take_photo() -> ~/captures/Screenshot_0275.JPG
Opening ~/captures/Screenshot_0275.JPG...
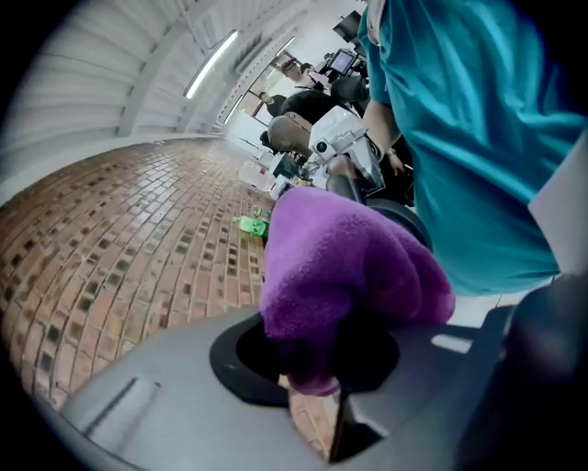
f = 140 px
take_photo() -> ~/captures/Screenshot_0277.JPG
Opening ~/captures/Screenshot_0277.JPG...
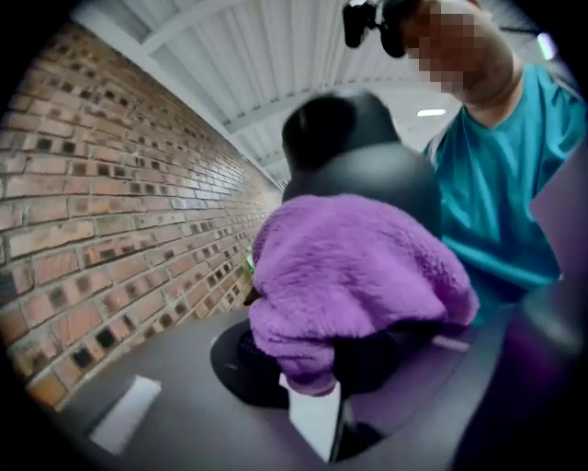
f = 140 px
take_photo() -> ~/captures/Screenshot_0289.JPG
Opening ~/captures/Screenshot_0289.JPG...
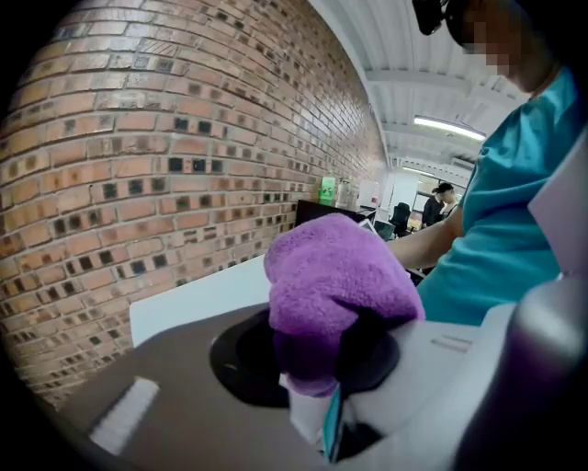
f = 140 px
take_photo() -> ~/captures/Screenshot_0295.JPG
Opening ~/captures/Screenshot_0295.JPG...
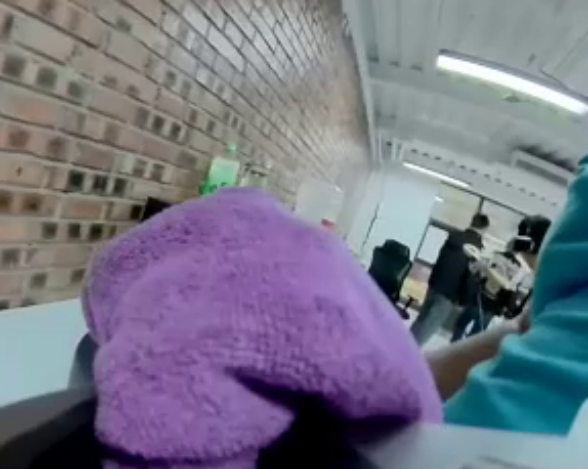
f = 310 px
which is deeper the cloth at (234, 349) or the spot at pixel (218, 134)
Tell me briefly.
The spot at pixel (218, 134).

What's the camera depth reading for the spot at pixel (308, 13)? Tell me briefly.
Estimated at 1.342 meters.

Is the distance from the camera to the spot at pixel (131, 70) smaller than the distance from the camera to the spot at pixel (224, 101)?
yes

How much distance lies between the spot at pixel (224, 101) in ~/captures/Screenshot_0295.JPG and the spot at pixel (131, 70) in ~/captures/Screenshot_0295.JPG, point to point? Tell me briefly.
Best guess: 0.407 meters.

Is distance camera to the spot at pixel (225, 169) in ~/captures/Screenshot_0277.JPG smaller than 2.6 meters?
yes

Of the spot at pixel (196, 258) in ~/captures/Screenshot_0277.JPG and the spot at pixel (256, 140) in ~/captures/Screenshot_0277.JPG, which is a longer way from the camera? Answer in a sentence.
The spot at pixel (256, 140) in ~/captures/Screenshot_0277.JPG sits farther back.

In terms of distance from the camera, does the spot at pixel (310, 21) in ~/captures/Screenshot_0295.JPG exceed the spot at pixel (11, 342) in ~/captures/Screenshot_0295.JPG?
yes

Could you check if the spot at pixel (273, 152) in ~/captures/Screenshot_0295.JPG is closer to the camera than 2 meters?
yes

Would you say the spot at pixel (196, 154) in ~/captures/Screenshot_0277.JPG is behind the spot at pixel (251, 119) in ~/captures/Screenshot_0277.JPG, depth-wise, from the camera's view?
no

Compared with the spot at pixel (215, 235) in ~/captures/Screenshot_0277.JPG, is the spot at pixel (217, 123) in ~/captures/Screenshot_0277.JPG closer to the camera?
no

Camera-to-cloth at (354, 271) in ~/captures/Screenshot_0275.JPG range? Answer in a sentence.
I'd say 0.075 meters.

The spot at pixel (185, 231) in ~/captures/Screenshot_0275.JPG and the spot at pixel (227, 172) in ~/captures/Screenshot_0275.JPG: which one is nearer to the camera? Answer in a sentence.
The spot at pixel (185, 231) in ~/captures/Screenshot_0275.JPG is closer to the camera.

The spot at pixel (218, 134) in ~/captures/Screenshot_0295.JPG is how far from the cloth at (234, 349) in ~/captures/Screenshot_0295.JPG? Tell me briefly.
About 0.997 meters.

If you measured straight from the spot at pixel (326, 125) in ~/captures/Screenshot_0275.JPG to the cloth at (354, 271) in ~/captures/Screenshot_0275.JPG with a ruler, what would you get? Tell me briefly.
approx 0.226 meters

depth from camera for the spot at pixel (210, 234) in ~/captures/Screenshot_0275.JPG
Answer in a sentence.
Its depth is about 0.680 meters.

